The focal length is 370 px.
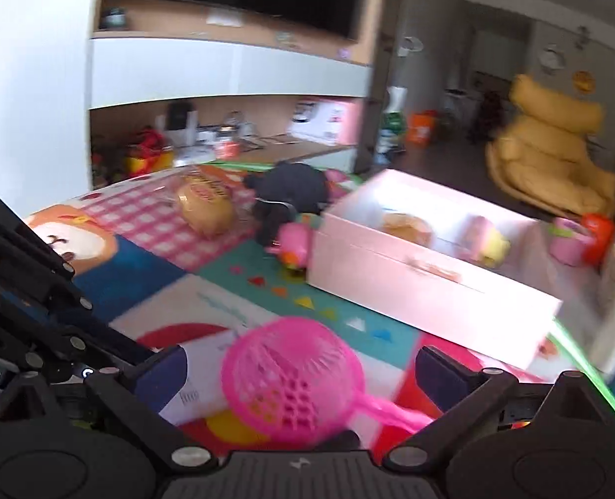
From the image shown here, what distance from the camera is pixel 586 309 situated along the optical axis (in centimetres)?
60.1

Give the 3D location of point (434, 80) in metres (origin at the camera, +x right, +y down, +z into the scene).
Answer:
(1.728, -2.301, 4.428)

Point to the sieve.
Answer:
(293, 385)

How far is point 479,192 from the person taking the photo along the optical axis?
8.897 feet

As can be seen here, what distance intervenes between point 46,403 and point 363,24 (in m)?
2.358

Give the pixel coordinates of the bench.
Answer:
(157,318)

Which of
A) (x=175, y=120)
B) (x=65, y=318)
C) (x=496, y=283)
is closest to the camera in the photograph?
(x=65, y=318)

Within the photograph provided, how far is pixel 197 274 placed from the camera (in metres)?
0.313

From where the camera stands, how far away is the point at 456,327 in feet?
0.882

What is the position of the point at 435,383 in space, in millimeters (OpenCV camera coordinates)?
(44, 45, 114)

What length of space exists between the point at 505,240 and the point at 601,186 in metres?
1.676

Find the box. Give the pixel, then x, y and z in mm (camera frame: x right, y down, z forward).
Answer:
(434, 273), at (95, 18, 264)

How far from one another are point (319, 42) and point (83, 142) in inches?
56.66

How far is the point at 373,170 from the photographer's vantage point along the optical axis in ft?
8.881

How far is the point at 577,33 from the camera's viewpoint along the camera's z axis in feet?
11.337

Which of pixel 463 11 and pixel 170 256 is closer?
pixel 170 256

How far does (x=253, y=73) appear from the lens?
130.0 centimetres

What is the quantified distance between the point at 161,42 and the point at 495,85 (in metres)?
5.572

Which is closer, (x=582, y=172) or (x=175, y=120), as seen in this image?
(x=175, y=120)

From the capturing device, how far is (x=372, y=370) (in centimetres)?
24.3
